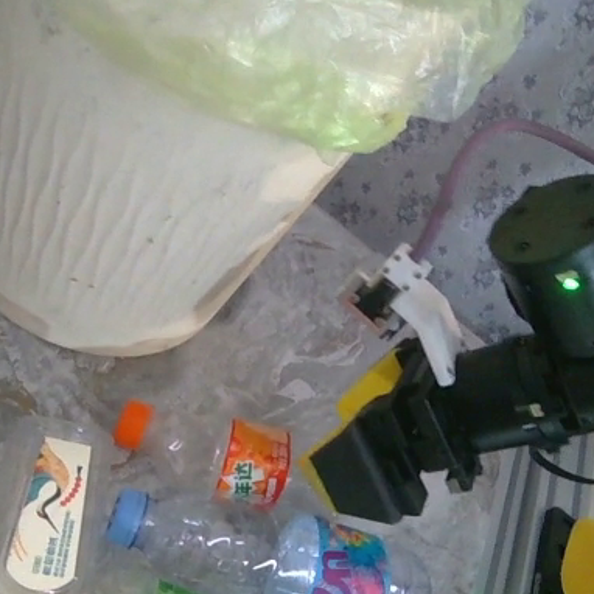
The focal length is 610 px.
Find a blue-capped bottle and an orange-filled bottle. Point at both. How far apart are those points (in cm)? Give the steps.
Blue-capped bottle: at (341, 587), depth ≈ 34.3 cm
Orange-filled bottle: at (237, 462), depth ≈ 37.9 cm
Gap in the image plane ≈ 8.6 cm
Depth gap = 37.9 - 34.3 = 3.6 cm
Distance = sqrt(gap in the image plane^2 + depth gap^2) = sqrt(8.6^2 + 3.6^2) = 9.3 cm
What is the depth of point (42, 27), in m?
0.251
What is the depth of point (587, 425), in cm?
28.7
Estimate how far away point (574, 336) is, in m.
0.261
